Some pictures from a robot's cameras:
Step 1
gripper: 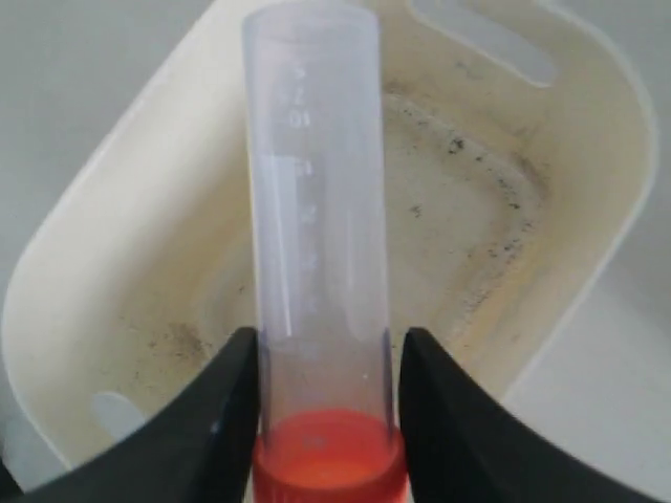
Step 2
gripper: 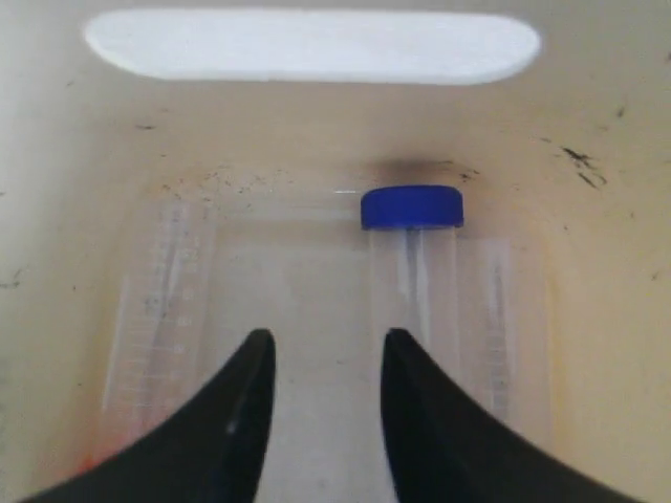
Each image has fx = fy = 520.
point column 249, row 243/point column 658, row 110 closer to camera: point column 658, row 110
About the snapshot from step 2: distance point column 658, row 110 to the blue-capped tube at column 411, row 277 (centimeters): 10.8
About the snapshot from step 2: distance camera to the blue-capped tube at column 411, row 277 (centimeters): 19.0
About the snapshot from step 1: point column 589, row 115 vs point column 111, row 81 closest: point column 589, row 115
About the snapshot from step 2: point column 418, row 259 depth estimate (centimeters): 19.1
